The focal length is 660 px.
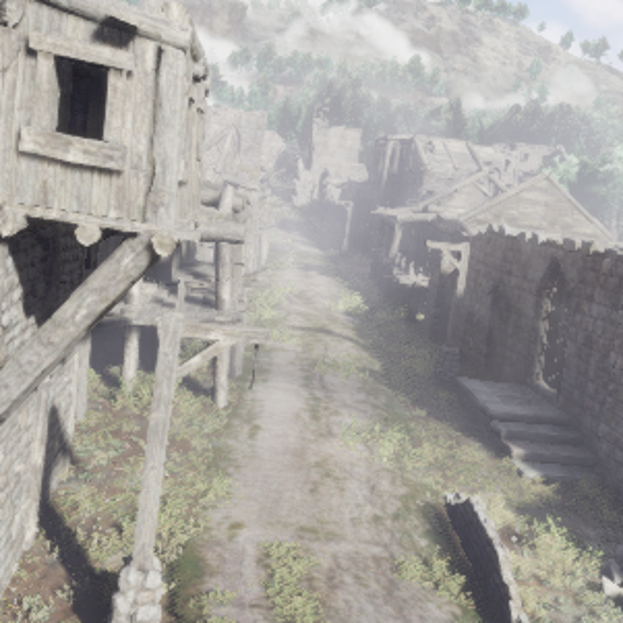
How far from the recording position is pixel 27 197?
849cm

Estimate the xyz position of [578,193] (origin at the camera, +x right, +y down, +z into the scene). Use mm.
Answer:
(18857, -8485, 45846)

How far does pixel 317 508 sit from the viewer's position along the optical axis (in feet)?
45.8

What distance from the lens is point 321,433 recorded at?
17.2 m

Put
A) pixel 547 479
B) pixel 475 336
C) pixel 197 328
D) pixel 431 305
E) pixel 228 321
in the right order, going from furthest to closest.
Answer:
pixel 431 305 → pixel 475 336 → pixel 228 321 → pixel 547 479 → pixel 197 328

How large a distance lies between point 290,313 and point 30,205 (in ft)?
70.6

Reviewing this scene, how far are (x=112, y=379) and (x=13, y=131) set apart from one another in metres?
11.9

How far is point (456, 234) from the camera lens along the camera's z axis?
34.0 meters

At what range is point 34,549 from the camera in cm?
1195

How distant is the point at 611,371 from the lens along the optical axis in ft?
55.1

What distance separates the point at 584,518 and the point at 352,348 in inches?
440

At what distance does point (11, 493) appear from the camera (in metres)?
10.7

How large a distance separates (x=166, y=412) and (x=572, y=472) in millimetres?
11652

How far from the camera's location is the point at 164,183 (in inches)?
337

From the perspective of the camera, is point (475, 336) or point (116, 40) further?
point (475, 336)

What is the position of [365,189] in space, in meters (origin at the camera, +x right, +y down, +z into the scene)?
(5.28, -12.14, 63.46)

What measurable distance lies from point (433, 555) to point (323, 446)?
13.9ft

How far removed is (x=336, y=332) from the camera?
27514 mm

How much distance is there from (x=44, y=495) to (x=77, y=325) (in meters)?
5.40

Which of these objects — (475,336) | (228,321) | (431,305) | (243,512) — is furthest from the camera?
(431,305)

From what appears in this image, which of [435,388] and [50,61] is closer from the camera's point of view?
[50,61]

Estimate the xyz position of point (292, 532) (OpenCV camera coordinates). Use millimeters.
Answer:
(-333, 3933, 13039)

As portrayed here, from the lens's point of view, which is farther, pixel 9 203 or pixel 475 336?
pixel 475 336
